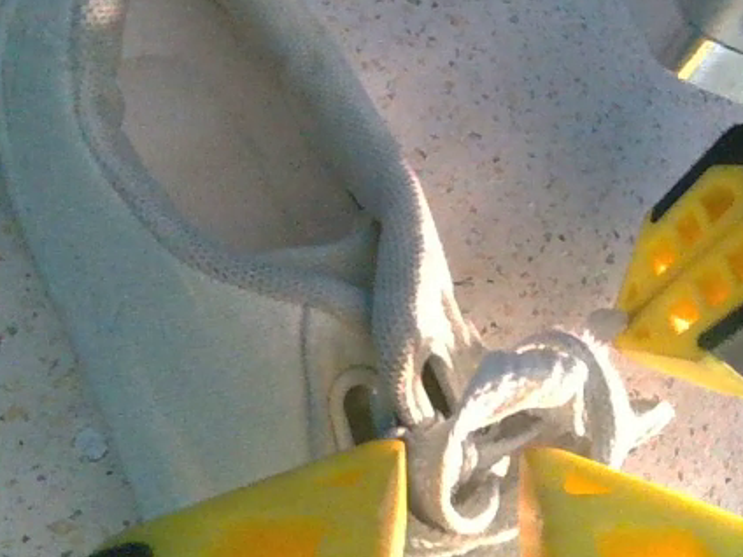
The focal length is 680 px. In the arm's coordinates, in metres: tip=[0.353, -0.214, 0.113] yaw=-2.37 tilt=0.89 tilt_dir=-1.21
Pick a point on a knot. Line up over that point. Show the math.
Knot: pixel (505, 414)
Spot straight below the gripper: (440, 482)
Offset right in the picture ≈ 0.011 m
Offset up in the picture ≈ 0.010 m
Picture right, in the arm's axes = (cos(yaw), sin(yaw)) = (cos(-2.37), sin(-2.37)) = (-0.717, -0.697)
Picture up, in the arm's axes = (-sin(yaw), cos(yaw)) = (0.697, -0.717)
Move = offset right × picture right + offset up × picture up = 0.011 × (-0.717, -0.697) + 0.010 × (0.697, -0.717) = (-0.001, -0.015) m
Target = tip + move = (0.353, -0.214) + (-0.001, -0.015) = (0.352, -0.229) m
Distance to move = √((-0.001)² + (-0.015)²) = 0.015 m
Already lined up (within 0.02 m)? 0.015 < 0.02, so yes
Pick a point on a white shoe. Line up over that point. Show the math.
White shoe: pixel (156, 340)
Spot straight below the gripper: (440, 482)
Offset right in the picture ≈ -0.040 m
Offset up in the picture ≈ 0.022 m
Picture right, in the arm's axes = (cos(yaw), sin(yaw)) = (cos(-2.37), sin(-2.37)) = (-0.717, -0.697)
Picture up, in the arm's axes = (-sin(yaw), cos(yaw)) = (0.697, -0.717)
Move = offset right × picture right + offset up × picture up = -0.040 × (-0.717, -0.697) + 0.022 × (0.697, -0.717) = (0.044, 0.012) m
Target = tip + move = (0.353, -0.214) + (0.044, 0.012) = (0.397, -0.202) m
Distance to move = √(0.044² + 0.012²) = 0.046 m
Already lined up (within 0.02 m)? 0.046 ≥ 0.02, so no
